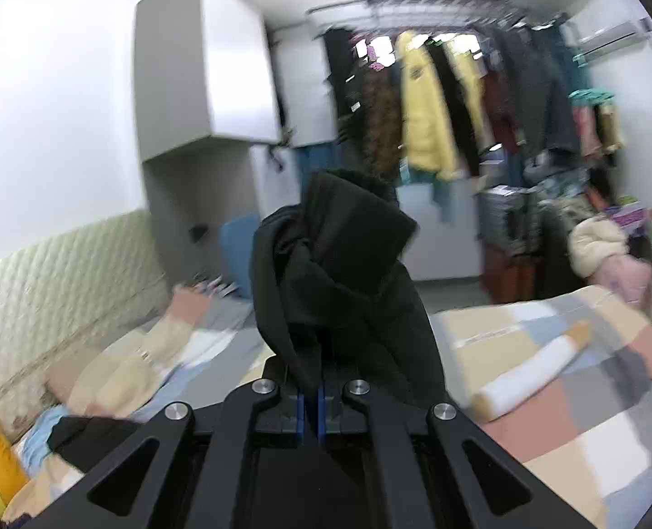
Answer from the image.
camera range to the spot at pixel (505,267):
1.606 m
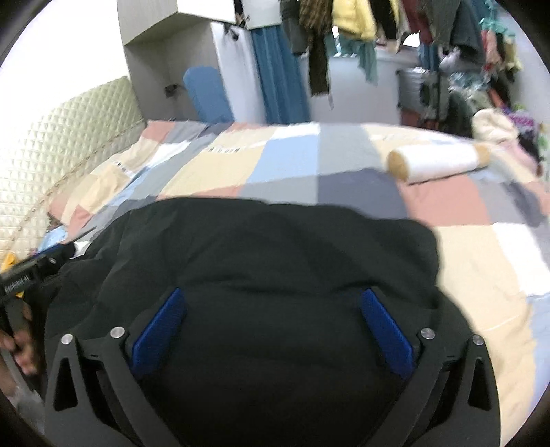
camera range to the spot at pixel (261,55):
1.504 m
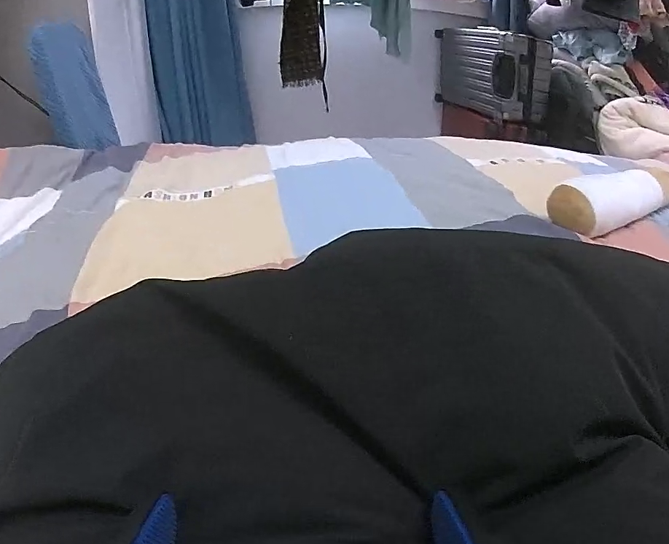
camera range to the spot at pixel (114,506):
0.091 m
